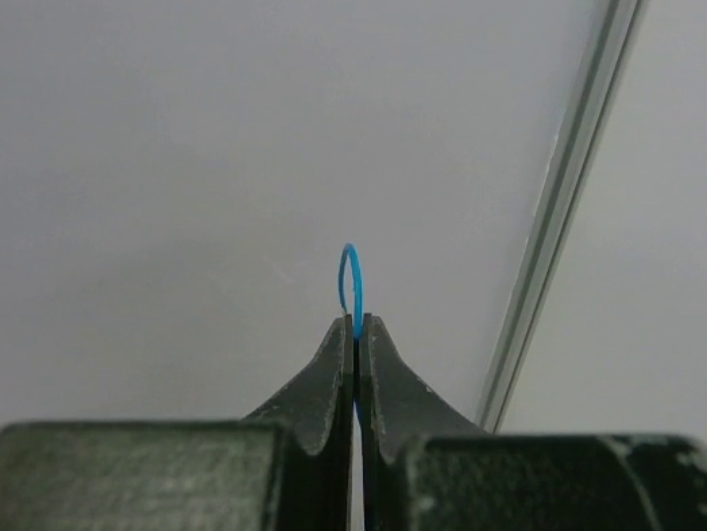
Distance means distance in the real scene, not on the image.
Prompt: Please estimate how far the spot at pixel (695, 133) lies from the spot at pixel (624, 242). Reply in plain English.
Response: Roughly 12.6 cm.

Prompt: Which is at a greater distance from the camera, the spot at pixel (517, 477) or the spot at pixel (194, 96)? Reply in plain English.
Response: The more distant is the spot at pixel (194, 96).

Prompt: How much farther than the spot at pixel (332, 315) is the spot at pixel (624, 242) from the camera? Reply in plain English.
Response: By about 7.6 cm.

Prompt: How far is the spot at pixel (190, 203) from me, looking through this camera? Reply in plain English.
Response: It's 32.1 cm away.

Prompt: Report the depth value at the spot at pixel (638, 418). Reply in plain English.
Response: It's 58.2 cm away.

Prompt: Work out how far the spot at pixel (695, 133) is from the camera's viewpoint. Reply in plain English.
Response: The spot at pixel (695, 133) sits about 45.1 cm away.

